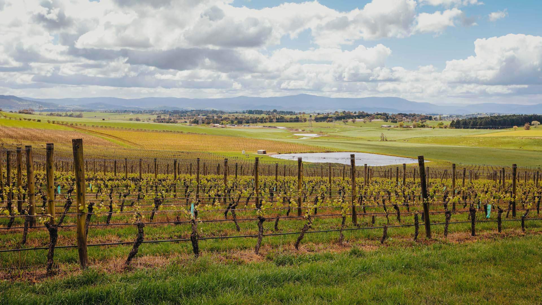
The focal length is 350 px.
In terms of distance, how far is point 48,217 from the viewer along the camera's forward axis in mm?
8133

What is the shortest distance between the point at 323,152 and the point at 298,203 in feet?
167

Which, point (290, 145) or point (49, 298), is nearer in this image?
point (49, 298)

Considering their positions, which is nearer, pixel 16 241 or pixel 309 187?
pixel 16 241

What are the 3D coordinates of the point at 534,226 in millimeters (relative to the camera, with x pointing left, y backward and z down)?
(-9273, -12156, 2608)

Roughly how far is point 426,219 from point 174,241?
735cm

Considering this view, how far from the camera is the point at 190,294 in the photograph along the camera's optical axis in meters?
5.88

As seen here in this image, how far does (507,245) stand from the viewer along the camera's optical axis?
8.93m

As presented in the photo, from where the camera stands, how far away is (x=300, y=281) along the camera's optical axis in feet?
21.6

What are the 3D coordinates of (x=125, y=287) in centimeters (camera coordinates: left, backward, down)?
(249, -590, 231)

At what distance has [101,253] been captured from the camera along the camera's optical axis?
7895 millimetres

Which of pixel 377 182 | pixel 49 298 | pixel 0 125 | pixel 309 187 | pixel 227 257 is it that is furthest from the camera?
pixel 0 125

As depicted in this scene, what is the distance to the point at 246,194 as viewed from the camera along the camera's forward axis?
459 inches

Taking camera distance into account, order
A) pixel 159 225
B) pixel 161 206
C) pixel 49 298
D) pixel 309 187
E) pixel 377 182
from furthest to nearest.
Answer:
pixel 377 182, pixel 309 187, pixel 161 206, pixel 159 225, pixel 49 298

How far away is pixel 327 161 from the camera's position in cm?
5322

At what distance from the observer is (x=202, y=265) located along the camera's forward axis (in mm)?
6973

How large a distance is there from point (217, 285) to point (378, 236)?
5839 millimetres

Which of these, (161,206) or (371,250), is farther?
(161,206)

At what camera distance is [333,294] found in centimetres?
604

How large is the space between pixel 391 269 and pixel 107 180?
17249 mm

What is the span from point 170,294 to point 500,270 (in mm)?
6676

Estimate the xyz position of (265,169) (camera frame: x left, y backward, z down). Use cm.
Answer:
(65, -3878, 195)

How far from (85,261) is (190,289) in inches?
103
